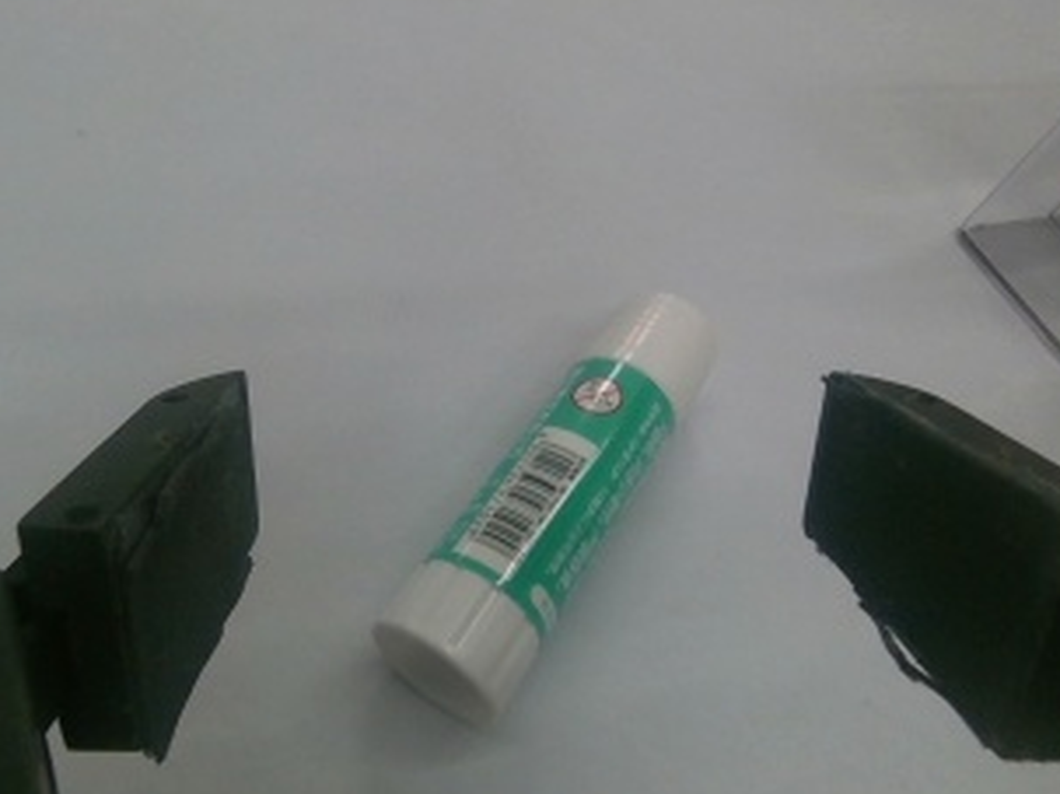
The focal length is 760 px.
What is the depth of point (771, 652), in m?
0.154
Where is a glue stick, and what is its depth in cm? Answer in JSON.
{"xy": [467, 620], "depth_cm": 12.1}
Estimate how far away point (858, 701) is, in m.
0.151
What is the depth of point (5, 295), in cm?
17.0
